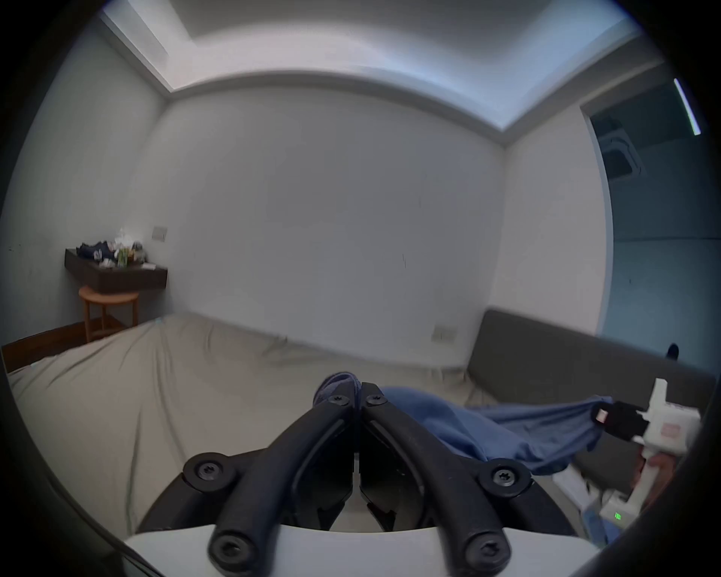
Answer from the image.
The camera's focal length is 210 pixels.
The scene depth at the spot at pixel column 318, row 308 is 4.1 feet.
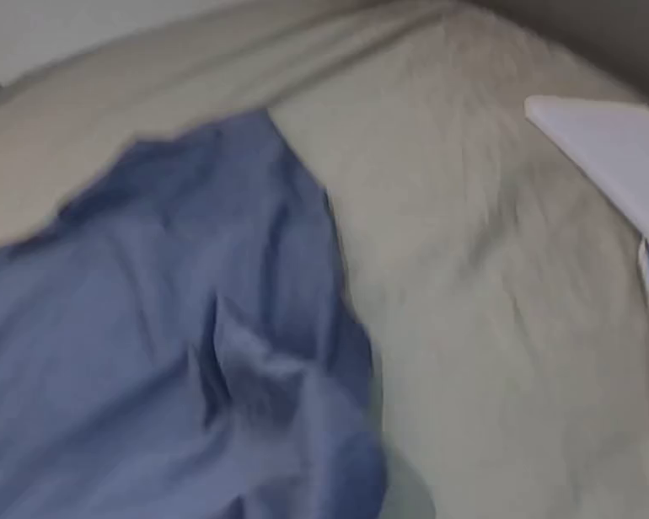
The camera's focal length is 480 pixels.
The scene depth at the spot at pixel column 606, row 286 is 0.8 feet.
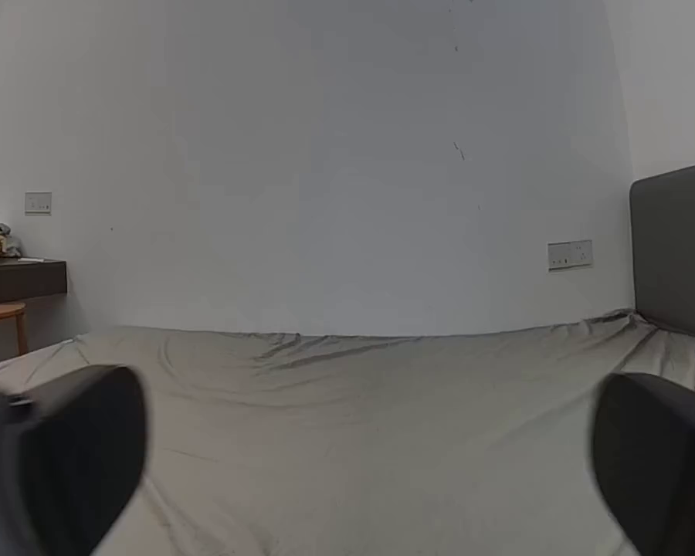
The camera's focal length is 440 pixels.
The scene depth at the spot at pixel column 117, row 206 is 5.3 feet.
